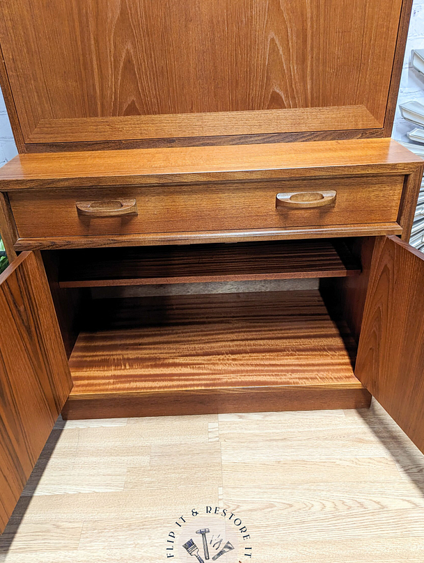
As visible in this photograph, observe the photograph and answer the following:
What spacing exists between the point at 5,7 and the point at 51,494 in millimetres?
1124

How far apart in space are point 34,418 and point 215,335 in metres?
0.59

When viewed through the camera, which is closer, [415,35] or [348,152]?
[348,152]

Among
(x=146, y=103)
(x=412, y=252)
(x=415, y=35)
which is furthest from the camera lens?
(x=415, y=35)

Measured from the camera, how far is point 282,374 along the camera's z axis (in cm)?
118

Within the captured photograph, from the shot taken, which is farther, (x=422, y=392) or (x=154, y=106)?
(x=154, y=106)

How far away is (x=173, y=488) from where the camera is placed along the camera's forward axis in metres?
1.01

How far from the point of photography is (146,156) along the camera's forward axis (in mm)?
1025

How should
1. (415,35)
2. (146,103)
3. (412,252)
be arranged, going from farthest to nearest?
(415,35) → (146,103) → (412,252)

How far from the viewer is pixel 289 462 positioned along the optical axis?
42.1 inches

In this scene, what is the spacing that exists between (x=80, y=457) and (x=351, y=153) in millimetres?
1019

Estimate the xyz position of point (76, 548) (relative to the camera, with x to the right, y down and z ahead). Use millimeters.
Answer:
(-288, 566, 895)

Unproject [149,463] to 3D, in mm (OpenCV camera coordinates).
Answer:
(-160, 465, 1080)

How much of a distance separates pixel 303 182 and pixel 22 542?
999 millimetres

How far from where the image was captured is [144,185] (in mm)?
936

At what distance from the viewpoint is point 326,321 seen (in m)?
1.38

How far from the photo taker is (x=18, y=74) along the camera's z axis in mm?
999

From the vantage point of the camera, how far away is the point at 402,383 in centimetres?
95

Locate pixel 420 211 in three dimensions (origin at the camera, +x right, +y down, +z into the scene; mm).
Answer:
(671, -226, 1370)

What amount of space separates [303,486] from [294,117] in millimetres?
895

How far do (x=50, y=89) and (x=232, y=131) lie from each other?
1.48 feet

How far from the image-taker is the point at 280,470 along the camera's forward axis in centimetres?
105

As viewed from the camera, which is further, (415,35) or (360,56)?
(415,35)
